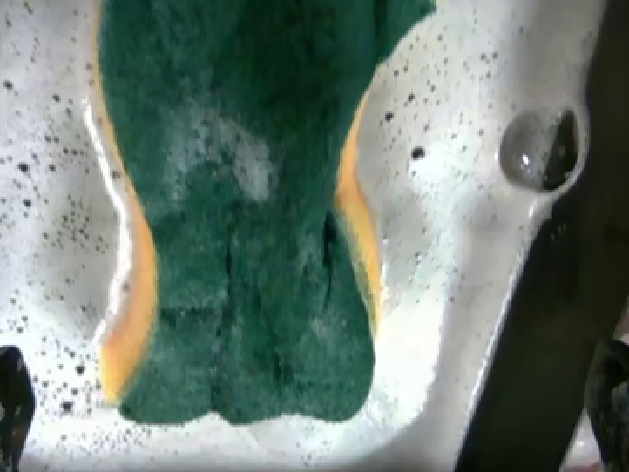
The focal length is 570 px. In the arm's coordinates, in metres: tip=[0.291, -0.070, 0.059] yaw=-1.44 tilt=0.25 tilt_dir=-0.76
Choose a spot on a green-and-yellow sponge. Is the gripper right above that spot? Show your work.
Green-and-yellow sponge: pixel (243, 175)
Spot straight below the gripper: (279, 275)
Offset right in the image ~ -0.008 m
Offset up in the image ~ 0.025 m
Image right, in the arm's axes = (cos(yaw), sin(yaw)) = (cos(-1.44), sin(-1.44)) = (0.130, -0.991)
Image up, in the arm's axes = (-sin(yaw), cos(yaw)) = (0.991, 0.130)
Move = offset right * image right + offset up * image up = -0.008 * (0.130, -0.991) + 0.025 * (0.991, 0.130) = (0.024, 0.011) m
Goal = tip + move = (0.291, -0.070) + (0.024, 0.011) = (0.315, -0.059) m
Length of the move = sqrt(0.024**2 + 0.011**2) = 0.026 m
Lined up (within 0.02 m)? 0.026 >= 0.02, so no
